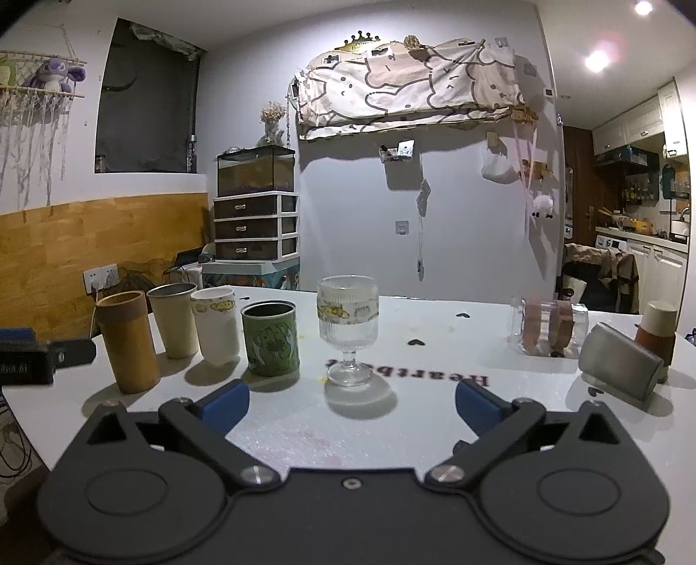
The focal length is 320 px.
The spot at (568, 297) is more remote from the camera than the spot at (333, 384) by seven hundred sixty-nine millimetres.
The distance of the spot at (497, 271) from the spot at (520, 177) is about three hundred eighty-four millimetres.
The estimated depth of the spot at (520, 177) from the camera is one thousand fifty-eight millimetres.
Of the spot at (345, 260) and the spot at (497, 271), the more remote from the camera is the spot at (345, 260).
